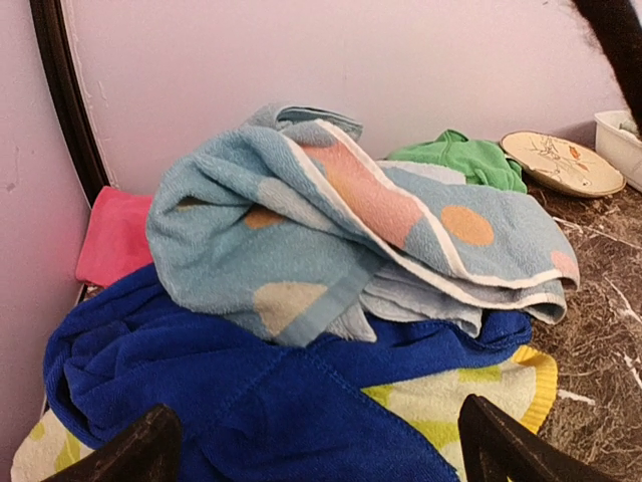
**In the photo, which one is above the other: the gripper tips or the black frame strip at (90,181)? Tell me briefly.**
The black frame strip at (90,181) appears above the gripper tips in the photo.

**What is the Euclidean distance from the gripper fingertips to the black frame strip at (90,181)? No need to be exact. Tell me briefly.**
That's about 18 in.

